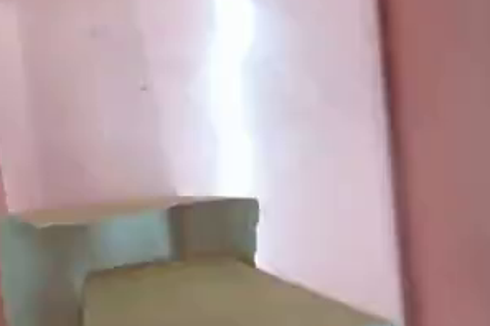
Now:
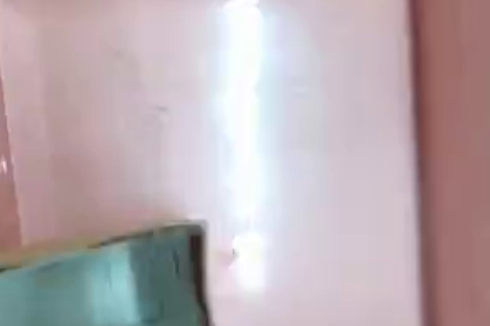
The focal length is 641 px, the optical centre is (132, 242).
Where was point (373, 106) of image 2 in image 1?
[351, 80]
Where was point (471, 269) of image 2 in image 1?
[451, 234]
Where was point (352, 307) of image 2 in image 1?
[338, 278]
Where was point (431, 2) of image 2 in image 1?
out of view
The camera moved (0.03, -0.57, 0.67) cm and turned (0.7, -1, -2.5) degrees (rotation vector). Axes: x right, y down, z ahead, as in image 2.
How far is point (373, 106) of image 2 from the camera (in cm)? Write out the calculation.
Match in image 1: (351, 80)
Lens distortion: small
Corrected for the turn = (351, 80) rotated by (-0.7, 1, 2.5) degrees = (370, 97)
Shift in y = 97 - 106 = -9 px, too small to triangulate
Depth ≈ 33.5 cm
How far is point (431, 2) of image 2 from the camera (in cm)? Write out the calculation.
Match in image 1: out of view, so can't triangulate
Depth ≈ 31.4 cm
